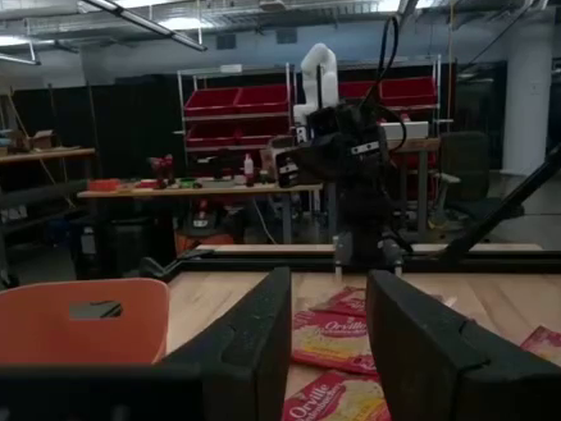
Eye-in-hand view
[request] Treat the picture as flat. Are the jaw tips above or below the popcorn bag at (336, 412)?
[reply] The jaw tips appear above the popcorn bag at (336, 412) in the picture.
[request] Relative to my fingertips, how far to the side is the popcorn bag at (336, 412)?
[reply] Estimate: 2.6 cm to the right.
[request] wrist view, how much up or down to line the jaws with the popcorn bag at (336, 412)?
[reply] Approximately 25.5 cm down.
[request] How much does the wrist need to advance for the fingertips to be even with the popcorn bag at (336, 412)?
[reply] Approximately 21.2 cm.
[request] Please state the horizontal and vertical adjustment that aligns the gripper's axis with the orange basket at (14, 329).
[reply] 29.8 cm to the left and 19.3 cm down should do it.
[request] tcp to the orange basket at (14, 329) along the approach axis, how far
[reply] Roughly 25.5 cm.
